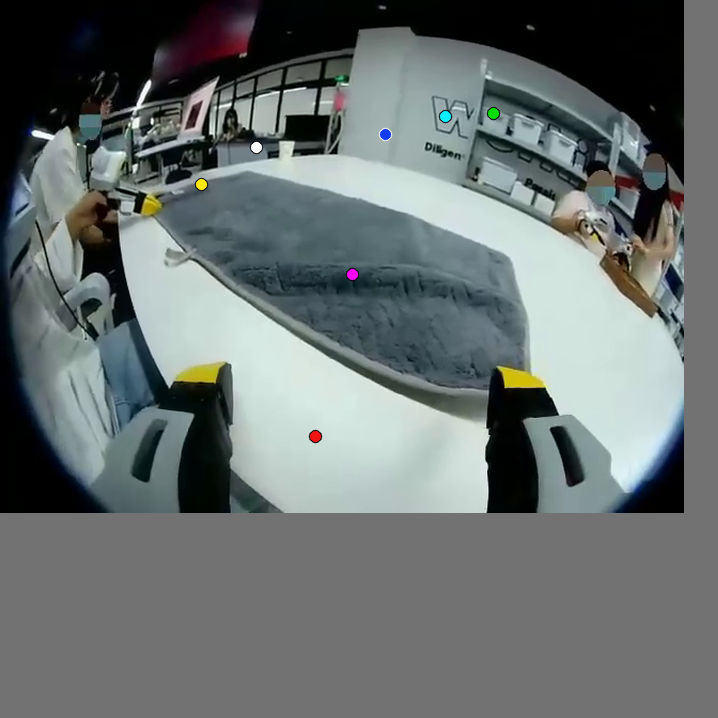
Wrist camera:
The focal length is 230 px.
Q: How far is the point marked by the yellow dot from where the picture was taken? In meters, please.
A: 0.475 m.
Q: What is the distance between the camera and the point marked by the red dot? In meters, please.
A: 0.102 m.
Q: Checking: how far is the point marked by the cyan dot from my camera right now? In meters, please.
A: 2.099 m.
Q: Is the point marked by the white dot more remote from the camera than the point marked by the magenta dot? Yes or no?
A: Yes.
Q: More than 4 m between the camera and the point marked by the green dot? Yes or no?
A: No.
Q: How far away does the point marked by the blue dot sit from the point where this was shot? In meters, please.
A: 2.454 m.
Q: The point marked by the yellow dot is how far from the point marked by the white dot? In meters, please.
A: 2.063 m.
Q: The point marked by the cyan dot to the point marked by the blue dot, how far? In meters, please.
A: 0.808 m.
